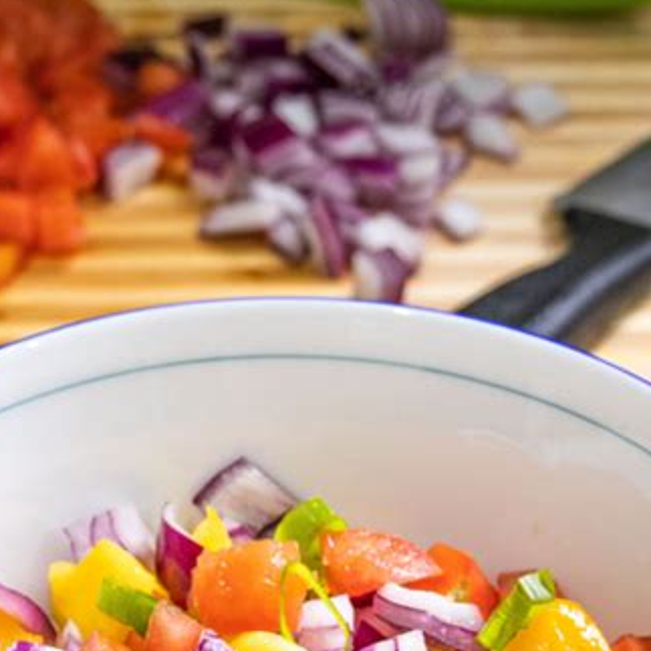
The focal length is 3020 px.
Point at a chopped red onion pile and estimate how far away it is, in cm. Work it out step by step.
Position in the image: (337, 136)
Edges: (107, 156), (563, 111)
Span in the image = √((563 − 107)² + (156 − 111)²) = 458 px
Actual span ≈ 14.9 cm
Distance = focal length × actual span ÷ span in the image = 3020 × 14.9 ÷ 458 = 98.2 cm
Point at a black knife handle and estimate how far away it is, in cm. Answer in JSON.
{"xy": [581, 281], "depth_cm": 82.0}
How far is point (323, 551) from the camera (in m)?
0.651
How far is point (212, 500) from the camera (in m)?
0.680
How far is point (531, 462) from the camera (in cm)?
66.0
